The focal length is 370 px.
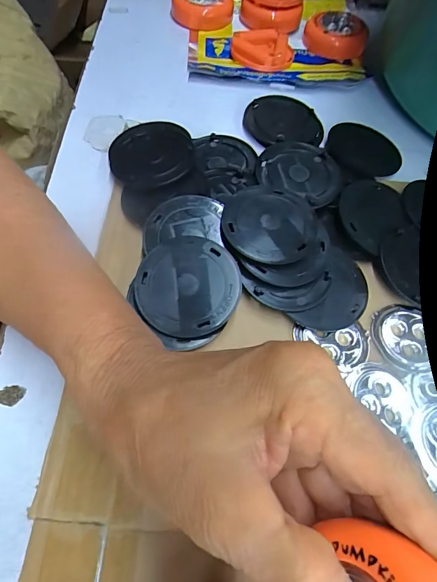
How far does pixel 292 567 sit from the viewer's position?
0.105 metres

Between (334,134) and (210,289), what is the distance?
0.669 feet

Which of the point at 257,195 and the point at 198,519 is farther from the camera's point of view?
the point at 257,195

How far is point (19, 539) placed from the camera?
0.181 metres

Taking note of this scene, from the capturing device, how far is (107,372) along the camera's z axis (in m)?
0.144

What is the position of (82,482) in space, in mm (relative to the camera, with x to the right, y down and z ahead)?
(-72, 101, 193)

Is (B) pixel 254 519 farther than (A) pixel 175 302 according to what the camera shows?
No

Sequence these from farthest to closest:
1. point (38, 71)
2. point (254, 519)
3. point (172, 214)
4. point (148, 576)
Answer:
point (38, 71)
point (172, 214)
point (148, 576)
point (254, 519)

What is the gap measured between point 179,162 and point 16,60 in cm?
55.3

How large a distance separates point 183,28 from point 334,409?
1.431ft

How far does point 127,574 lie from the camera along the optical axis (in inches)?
6.96

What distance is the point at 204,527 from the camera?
109 mm

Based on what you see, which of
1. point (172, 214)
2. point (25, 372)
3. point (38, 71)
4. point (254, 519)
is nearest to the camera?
point (254, 519)

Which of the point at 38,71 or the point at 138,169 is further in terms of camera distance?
the point at 38,71

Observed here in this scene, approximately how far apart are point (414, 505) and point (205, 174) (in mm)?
241

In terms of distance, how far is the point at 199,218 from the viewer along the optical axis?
0.838 feet

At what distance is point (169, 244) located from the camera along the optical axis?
0.242 meters

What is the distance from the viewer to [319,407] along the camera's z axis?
12.0cm

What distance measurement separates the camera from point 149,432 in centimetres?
12.3

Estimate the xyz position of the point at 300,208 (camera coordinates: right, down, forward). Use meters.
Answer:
(0.060, -0.060, 0.266)

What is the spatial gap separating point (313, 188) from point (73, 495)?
0.253 meters

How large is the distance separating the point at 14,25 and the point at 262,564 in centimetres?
84.0

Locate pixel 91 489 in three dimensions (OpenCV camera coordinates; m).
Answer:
(-0.067, 0.104, 0.191)
